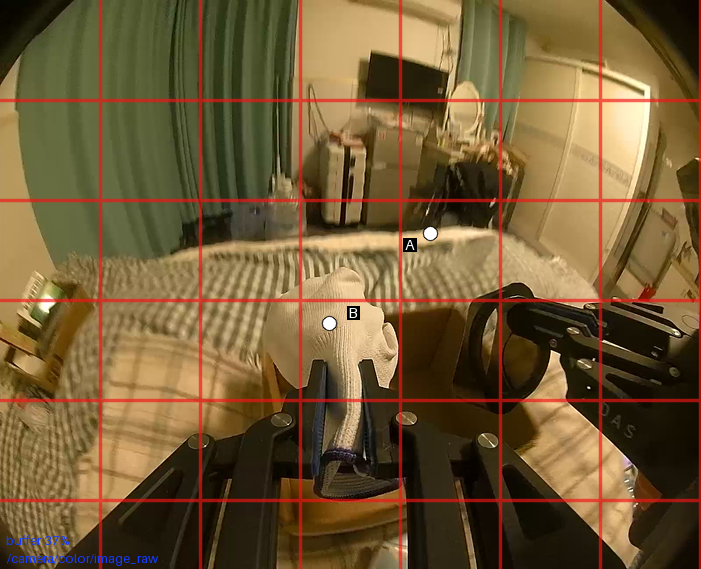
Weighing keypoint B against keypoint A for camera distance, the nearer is keypoint B.
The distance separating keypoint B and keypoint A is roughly 0.68 meters.
